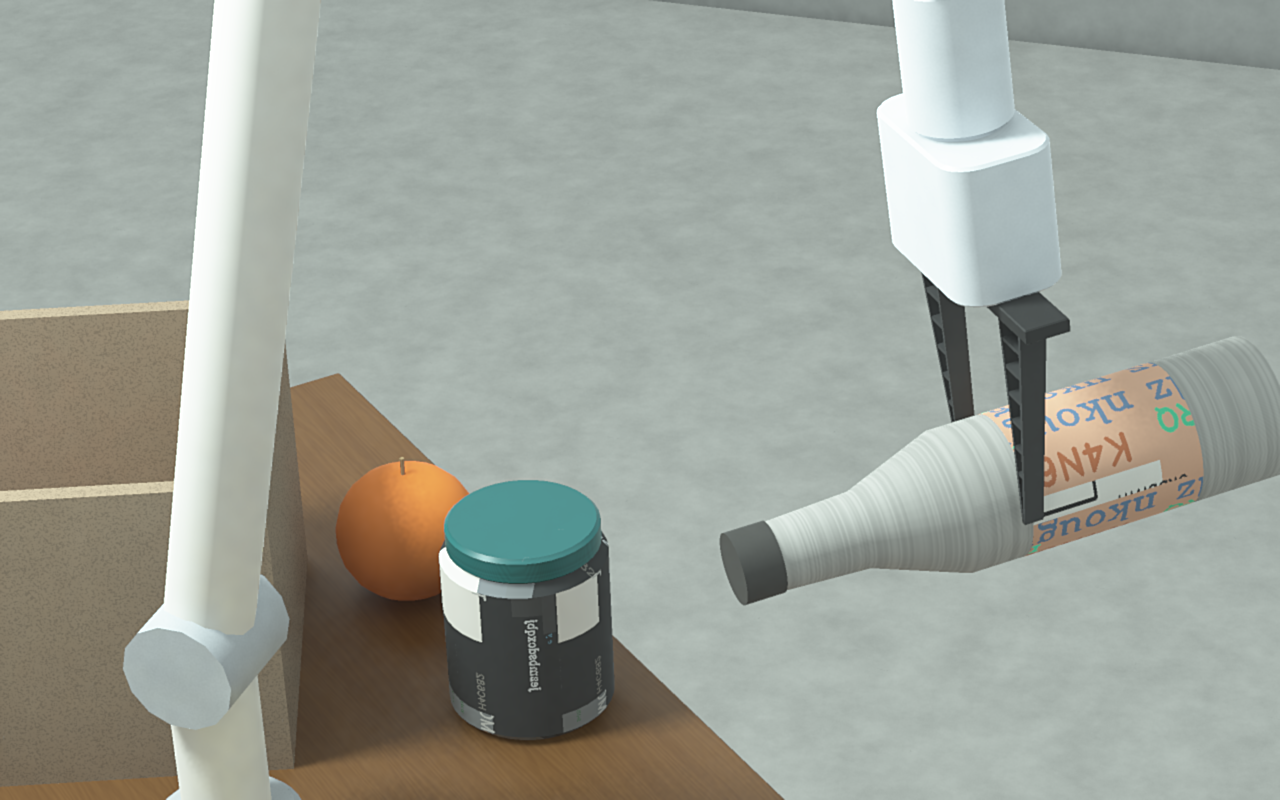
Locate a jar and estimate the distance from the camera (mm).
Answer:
(527, 609), 1510 mm

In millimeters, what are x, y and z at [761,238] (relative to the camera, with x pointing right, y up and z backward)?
(163, 217, -4031)

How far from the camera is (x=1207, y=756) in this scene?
9.858ft

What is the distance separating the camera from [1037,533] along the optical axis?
1.19 meters

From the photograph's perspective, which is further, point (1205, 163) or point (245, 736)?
point (1205, 163)

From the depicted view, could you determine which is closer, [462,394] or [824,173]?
[462,394]

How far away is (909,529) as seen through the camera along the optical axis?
118.0 cm

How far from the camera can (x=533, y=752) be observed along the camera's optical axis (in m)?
1.55

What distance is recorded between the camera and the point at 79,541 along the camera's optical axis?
1.47 meters

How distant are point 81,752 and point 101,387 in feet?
0.71

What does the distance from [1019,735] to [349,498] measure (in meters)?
1.52

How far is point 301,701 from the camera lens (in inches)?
62.75

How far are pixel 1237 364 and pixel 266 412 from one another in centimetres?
41.9

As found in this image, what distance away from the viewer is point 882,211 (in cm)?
409.0

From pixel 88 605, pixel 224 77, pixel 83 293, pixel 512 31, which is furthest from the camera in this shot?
pixel 512 31

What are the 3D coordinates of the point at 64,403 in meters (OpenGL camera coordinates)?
(-0.315, -0.002, -1.645)

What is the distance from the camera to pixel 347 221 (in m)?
4.11

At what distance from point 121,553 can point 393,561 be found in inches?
7.92
